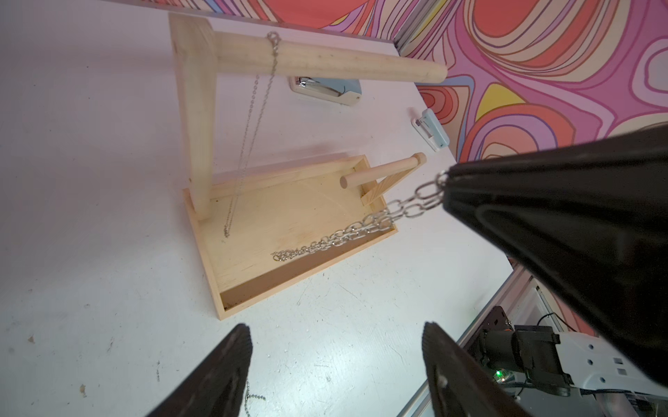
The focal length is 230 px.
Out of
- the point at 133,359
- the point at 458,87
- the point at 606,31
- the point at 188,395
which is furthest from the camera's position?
the point at 458,87

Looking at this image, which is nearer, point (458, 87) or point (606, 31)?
point (606, 31)

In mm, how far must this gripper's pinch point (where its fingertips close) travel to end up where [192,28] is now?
143

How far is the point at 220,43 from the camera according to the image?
4.59 inches

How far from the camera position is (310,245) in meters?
0.366

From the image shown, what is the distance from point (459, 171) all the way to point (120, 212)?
35.0cm

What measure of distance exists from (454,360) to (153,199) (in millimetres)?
346

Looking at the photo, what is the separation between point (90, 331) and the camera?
230mm

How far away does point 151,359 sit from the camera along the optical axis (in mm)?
243

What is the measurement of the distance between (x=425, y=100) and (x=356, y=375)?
2.444 ft

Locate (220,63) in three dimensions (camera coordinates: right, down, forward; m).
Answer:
(-0.059, -0.068, 0.120)

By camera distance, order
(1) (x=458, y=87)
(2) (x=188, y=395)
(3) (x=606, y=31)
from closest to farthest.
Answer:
(2) (x=188, y=395), (3) (x=606, y=31), (1) (x=458, y=87)

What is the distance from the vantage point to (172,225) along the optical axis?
291mm

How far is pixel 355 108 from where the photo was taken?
532 mm

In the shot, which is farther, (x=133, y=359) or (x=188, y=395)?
(x=133, y=359)

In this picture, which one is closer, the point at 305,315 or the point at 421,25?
the point at 305,315

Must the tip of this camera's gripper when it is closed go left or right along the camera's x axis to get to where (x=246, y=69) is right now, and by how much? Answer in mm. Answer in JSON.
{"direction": "left", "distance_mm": 49}

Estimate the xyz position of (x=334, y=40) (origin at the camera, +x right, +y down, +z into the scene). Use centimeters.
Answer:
(0.0, -38.9, 58.6)

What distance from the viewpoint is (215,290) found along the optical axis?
0.259m

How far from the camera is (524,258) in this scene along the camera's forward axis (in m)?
0.080

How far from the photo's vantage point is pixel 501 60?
1.912 ft

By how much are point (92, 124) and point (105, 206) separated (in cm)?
10.3

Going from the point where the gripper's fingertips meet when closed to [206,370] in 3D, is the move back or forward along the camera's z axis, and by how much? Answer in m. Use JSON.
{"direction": "back", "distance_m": 0.027}

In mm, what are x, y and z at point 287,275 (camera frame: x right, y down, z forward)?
(-68, 95, 335)

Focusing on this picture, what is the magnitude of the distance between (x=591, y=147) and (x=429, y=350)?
0.261 ft

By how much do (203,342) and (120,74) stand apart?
1.160 feet

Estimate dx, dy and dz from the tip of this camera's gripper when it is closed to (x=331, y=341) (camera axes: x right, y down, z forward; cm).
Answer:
(-0.6, 13.4, 24.1)
